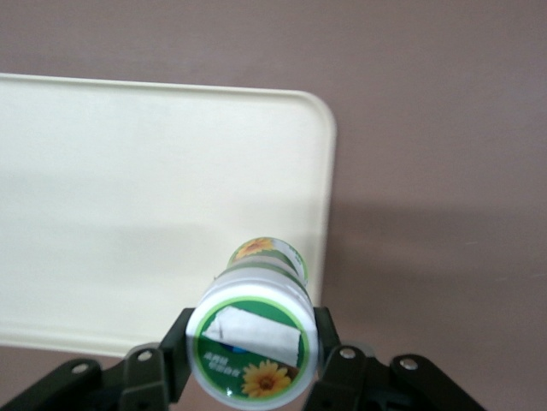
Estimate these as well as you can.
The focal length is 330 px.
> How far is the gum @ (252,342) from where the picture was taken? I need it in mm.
approximately 116 millimeters
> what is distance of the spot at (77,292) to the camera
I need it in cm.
approximately 33.6 centimeters
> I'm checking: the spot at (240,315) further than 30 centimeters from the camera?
no
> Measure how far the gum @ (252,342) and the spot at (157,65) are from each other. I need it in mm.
approximately 264 millimeters
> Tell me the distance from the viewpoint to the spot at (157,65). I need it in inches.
approximately 11.4 inches
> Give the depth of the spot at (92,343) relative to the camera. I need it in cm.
approximately 34.6 centimeters
